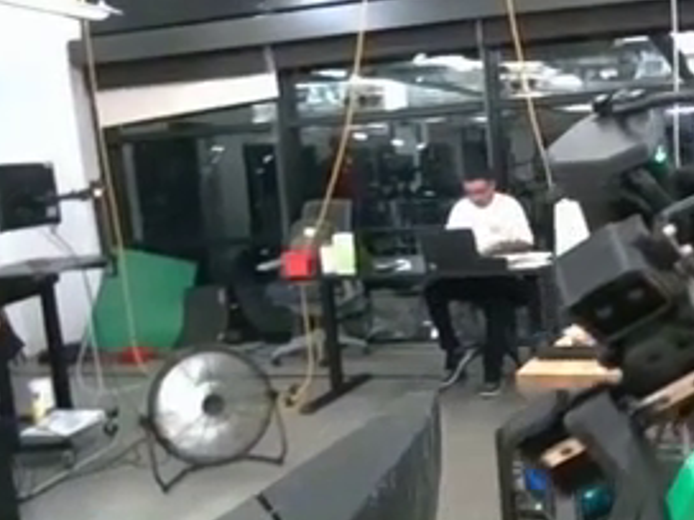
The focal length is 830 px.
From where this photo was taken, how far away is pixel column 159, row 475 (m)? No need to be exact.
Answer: 3.9 m
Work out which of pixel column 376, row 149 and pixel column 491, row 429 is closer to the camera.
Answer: Pixel column 491, row 429
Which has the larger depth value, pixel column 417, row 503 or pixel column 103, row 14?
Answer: Pixel column 103, row 14
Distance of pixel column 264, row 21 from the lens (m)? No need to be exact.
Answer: 5.5 m
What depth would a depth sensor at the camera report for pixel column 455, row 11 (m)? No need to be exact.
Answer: 5.1 m
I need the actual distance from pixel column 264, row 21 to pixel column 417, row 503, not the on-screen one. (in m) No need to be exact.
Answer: 5.7 m
